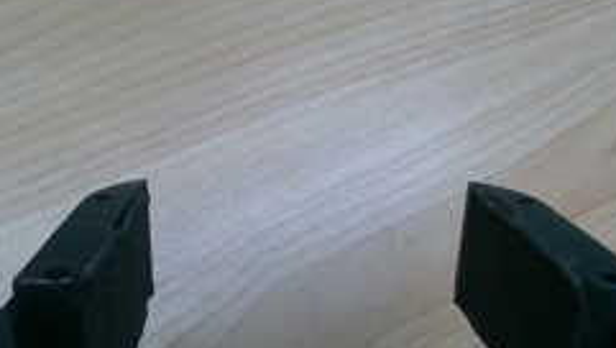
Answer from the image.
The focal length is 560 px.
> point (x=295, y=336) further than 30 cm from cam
no
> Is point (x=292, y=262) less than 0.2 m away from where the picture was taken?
yes
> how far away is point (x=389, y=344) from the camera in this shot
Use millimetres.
124 mm
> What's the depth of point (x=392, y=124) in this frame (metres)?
0.159 m
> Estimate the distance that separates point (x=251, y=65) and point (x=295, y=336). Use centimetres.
8.1 cm
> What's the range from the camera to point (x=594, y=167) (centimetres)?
16.0 cm
